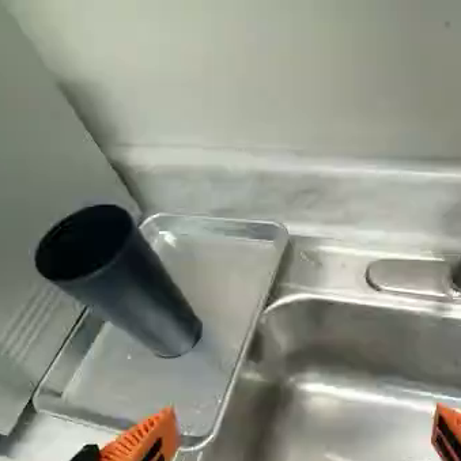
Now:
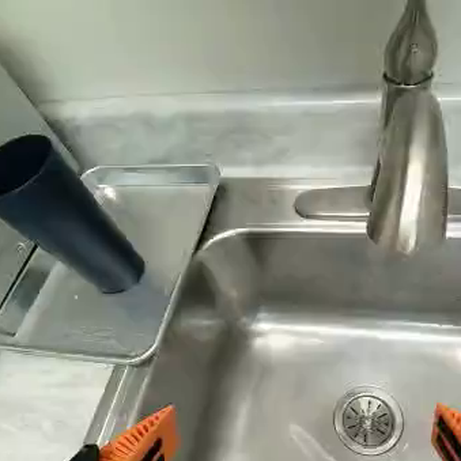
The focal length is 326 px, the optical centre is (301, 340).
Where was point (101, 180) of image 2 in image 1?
[161, 226]
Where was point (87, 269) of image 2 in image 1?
[147, 338]
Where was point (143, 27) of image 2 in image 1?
[228, 85]
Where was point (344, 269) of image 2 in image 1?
[411, 344]
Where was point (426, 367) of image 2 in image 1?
out of view
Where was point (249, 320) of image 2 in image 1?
[297, 379]
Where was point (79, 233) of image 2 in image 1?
[147, 308]
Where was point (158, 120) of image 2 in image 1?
[229, 175]
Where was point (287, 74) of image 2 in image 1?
[374, 141]
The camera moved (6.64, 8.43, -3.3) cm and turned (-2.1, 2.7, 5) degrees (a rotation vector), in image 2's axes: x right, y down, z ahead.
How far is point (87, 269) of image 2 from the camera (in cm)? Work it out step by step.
Same point in image 1: (147, 338)
Lens distortion: small
Corrected for the turn = (147, 338) rotated by (2.1, -2.7, -5) degrees = (128, 340)
Shift in y = 340 - 269 = 71 px
Pixels from centre = 340 - 340 = 0 px
Depth = (focal length * move down - pixels from centre * move ahead) / shift = (326 * 8.43 - 0 * (-3.3)) / 71 = (2748.18 - 0) / 71 = 2748.18 / 71 = 38.7 cm
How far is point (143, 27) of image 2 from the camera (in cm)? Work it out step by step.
Same point in image 1: (228, 85)
Lens distortion: too large to triangulate
Depth: about 38.7 cm
